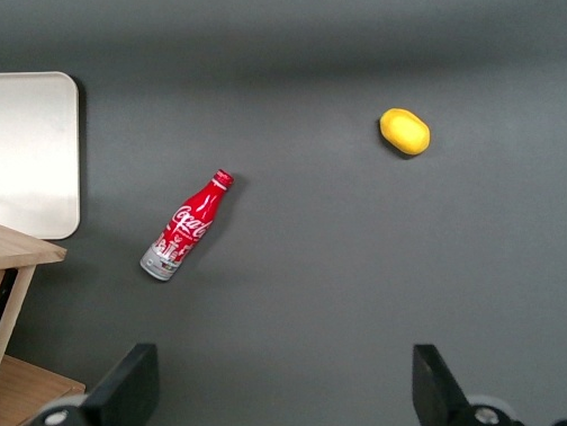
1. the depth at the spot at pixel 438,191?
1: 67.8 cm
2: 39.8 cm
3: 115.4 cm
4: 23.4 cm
1
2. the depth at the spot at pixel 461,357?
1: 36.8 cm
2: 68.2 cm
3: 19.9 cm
2
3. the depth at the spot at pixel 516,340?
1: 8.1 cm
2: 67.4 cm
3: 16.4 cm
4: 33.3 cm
2
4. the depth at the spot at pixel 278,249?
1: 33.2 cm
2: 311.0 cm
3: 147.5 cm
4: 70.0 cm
4
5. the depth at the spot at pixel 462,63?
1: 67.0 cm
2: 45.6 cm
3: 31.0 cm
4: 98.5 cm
1
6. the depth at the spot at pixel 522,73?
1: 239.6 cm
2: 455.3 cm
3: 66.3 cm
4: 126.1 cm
3
